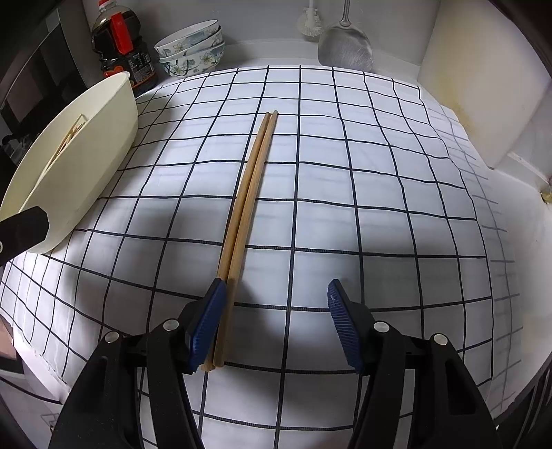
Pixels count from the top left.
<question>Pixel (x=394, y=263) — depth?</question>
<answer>~134 mm</answer>
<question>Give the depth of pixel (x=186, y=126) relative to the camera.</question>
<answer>~207 mm</answer>
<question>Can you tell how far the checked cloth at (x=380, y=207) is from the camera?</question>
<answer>~154 mm</answer>
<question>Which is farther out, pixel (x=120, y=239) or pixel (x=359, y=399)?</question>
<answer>pixel (x=120, y=239)</answer>
